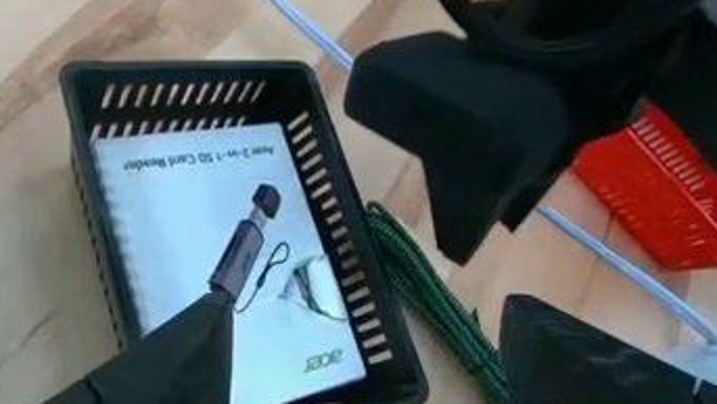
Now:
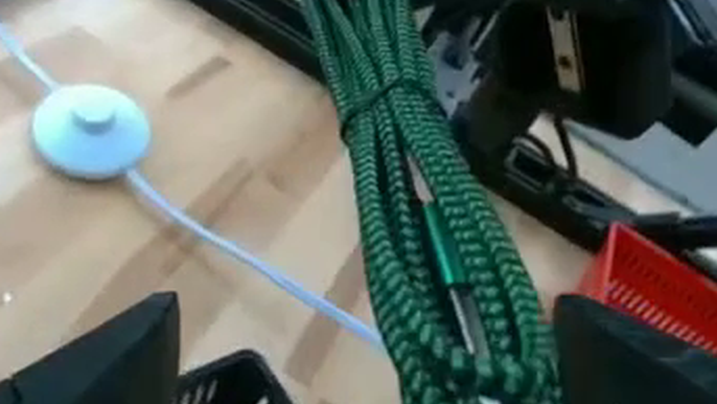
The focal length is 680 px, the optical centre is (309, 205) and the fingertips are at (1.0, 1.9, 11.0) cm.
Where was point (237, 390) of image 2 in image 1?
[280, 100]
